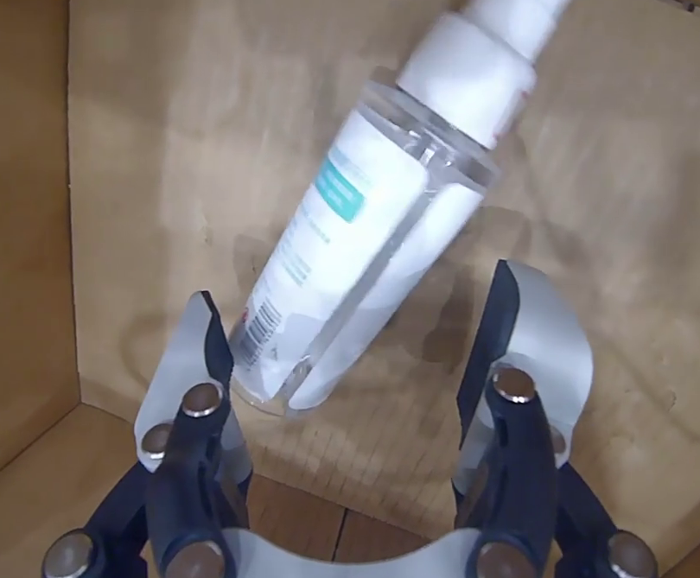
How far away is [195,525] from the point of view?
0.228ft

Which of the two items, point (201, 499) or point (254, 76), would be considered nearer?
point (201, 499)

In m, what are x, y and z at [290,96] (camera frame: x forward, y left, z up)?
(0.169, 0.025, 0.077)

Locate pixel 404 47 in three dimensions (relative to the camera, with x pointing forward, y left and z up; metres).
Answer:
(0.151, -0.019, 0.088)

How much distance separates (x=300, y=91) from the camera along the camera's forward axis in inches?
6.58

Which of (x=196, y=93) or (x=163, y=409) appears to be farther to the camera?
(x=196, y=93)

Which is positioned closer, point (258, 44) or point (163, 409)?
point (163, 409)

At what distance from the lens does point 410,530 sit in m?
0.27

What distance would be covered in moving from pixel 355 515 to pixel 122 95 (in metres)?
0.27

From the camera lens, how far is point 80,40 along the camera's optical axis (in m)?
0.18

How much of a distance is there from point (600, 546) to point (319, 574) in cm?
5.1

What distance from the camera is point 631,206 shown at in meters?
0.15

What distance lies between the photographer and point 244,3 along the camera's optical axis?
6.19 inches

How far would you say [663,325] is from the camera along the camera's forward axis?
173 millimetres

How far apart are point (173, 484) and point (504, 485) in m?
0.06

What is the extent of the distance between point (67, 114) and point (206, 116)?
73 millimetres

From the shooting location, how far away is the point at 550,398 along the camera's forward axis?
0.09 meters
